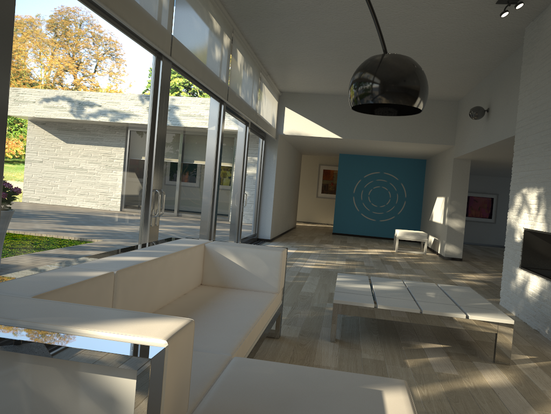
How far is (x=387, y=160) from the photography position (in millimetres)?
12714

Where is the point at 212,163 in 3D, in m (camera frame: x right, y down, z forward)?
(-0.76, -0.45, 5.71)

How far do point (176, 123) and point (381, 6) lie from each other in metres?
2.47

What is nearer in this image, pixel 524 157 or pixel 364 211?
pixel 524 157

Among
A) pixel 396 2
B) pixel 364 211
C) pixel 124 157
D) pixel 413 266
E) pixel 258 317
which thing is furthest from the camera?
pixel 364 211

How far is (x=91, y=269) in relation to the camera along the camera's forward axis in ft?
6.60

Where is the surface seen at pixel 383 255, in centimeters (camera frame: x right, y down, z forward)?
(205, 103, 909)

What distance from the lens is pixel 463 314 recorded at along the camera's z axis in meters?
3.30

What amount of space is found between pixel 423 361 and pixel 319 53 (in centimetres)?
482

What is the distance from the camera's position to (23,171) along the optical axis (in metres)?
2.45

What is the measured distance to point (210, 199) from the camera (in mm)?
5751

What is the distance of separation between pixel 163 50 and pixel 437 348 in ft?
10.2

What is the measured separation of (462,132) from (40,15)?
301 inches

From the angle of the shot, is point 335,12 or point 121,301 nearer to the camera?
point 121,301

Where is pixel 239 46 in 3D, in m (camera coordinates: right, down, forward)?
(-0.47, -2.02, 6.25)

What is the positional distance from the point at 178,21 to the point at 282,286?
2460mm

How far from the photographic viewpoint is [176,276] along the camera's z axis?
2729 mm

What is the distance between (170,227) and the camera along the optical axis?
4.54 m

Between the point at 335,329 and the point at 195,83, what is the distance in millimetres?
2843

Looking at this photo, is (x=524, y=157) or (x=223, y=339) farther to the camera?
(x=524, y=157)

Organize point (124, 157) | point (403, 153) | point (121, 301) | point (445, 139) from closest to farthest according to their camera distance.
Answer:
point (121, 301) < point (124, 157) < point (445, 139) < point (403, 153)

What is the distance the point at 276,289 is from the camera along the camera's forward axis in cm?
314

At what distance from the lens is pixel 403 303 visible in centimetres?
347
